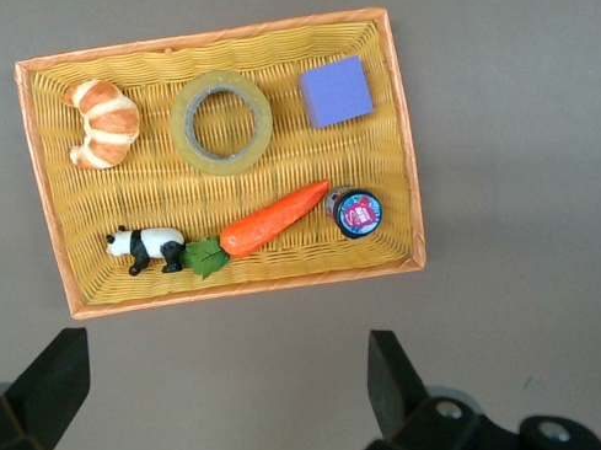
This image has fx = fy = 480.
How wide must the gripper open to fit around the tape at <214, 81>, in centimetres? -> 10.8 centimetres
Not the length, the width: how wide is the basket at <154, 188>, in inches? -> 11.0 inches
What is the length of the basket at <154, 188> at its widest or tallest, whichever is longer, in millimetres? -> 395 millimetres
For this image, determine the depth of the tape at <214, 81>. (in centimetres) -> 50.2 centimetres
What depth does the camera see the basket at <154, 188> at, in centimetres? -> 56.4 centimetres
